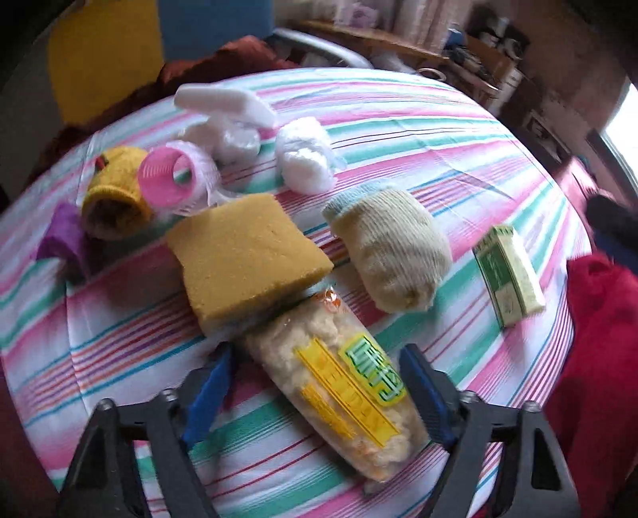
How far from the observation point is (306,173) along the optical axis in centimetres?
15.1

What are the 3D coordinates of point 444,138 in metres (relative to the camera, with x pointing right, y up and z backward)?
(0.165, 0.183, -0.250)

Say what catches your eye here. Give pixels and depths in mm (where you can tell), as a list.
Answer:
- clear snack packet (339, 403)
- yellow sponge (247, 255): 106 mm

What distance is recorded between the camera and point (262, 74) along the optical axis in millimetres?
268

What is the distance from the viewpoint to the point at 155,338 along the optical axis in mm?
113

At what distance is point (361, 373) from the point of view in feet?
0.332

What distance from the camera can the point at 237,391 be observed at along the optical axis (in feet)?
0.357

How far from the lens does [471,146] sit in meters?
0.260

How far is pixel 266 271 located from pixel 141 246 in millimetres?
103

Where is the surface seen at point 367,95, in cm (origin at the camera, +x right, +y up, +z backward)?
(7.1, 26.0, -27.0)

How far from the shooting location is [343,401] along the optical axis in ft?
0.313

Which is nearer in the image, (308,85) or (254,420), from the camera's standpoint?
(254,420)

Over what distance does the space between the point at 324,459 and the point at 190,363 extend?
0.085 meters

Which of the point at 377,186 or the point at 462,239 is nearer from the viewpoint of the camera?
the point at 377,186

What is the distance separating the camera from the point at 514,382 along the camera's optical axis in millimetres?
125

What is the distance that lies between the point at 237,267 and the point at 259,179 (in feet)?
0.329

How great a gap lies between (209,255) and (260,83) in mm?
296

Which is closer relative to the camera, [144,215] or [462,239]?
[144,215]
